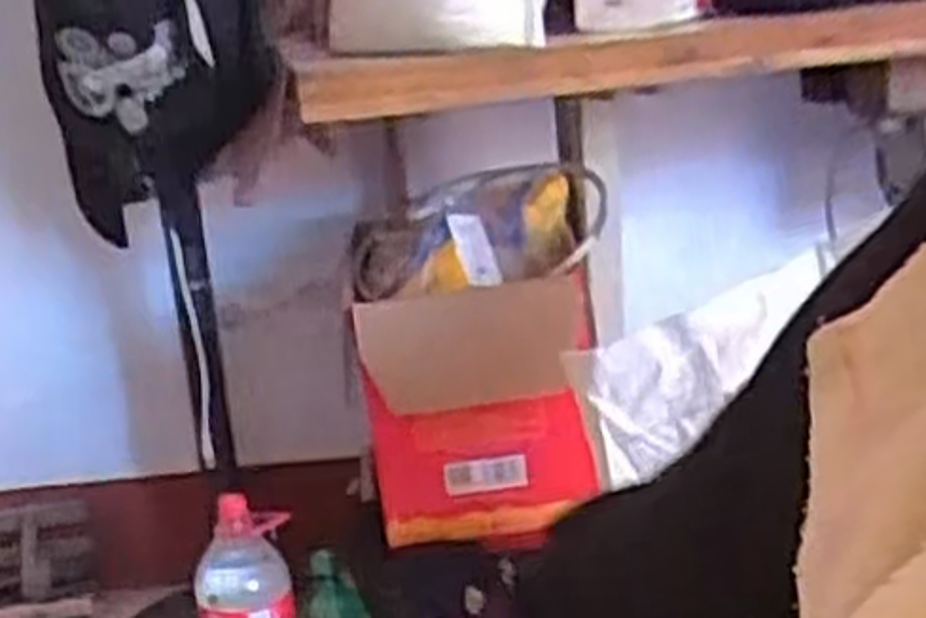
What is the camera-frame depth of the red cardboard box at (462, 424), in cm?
132.4
